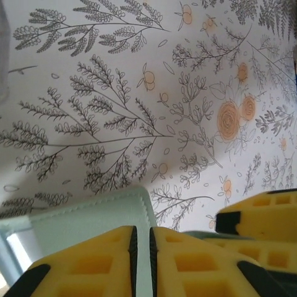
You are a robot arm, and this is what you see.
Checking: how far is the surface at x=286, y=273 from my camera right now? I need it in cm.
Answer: Its depth is about 8.8 cm.
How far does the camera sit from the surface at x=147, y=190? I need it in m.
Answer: I'd estimate 0.181 m.
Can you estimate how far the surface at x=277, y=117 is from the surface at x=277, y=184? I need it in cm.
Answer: 8.9 cm or so.
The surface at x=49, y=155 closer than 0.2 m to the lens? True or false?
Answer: True
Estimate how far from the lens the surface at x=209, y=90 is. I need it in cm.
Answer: About 22.0 cm.
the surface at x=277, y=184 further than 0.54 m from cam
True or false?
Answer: False
